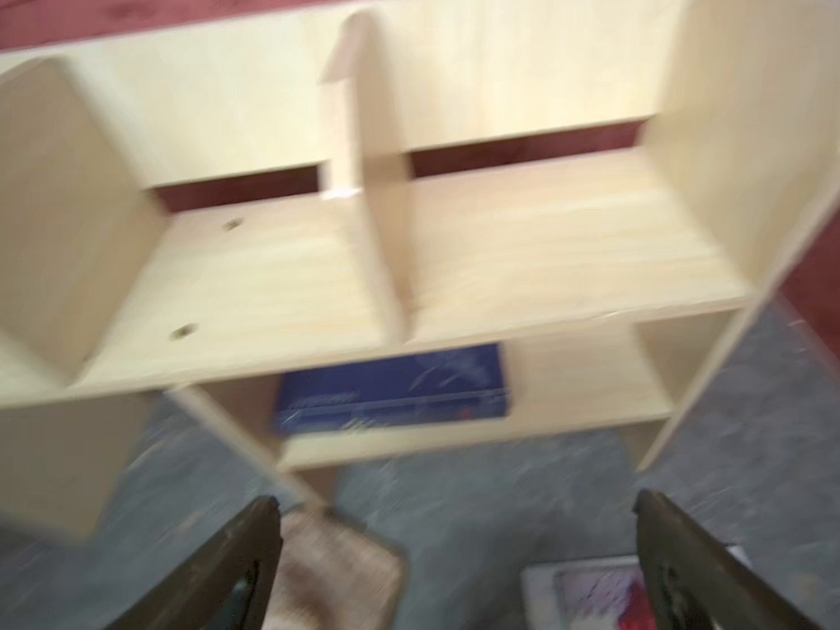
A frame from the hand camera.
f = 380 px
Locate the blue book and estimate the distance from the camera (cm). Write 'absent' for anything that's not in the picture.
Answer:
392,392, 29.4 centimetres
